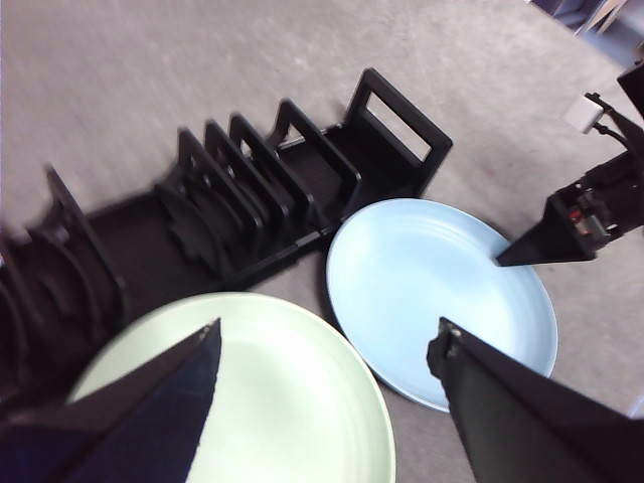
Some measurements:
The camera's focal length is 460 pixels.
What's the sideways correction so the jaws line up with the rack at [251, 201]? Looks like 58 millimetres to the left.
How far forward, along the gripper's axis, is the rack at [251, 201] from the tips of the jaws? Approximately 211 millimetres.
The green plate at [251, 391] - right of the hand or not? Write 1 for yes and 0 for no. 0
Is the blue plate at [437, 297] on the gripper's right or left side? That's right.
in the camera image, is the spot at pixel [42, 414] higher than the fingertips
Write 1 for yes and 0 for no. 0.
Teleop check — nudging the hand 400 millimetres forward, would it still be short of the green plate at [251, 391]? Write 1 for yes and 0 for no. 0
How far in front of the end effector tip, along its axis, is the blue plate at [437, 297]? Still 248 millimetres.
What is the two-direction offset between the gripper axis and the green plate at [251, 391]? The gripper should go 55 millimetres to the left and 139 millimetres down.
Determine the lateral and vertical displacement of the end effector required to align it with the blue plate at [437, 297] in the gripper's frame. The sideways and vertical offset from the gripper's axis to the blue plate at [437, 297] is 95 millimetres to the right and 116 millimetres down.
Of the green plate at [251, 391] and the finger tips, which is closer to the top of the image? The finger tips are nearer the top of the image than the green plate at [251, 391].
